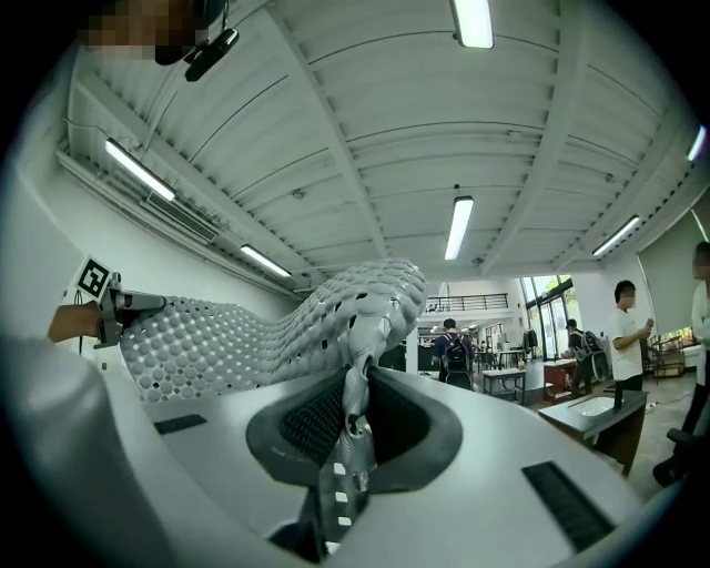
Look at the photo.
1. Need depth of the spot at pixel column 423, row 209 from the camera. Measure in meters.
about 1.9 m
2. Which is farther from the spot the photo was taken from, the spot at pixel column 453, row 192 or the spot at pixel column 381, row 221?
the spot at pixel column 381, row 221
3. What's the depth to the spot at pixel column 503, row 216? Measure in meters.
about 1.7 m
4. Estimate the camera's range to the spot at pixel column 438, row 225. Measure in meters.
about 2.1 m
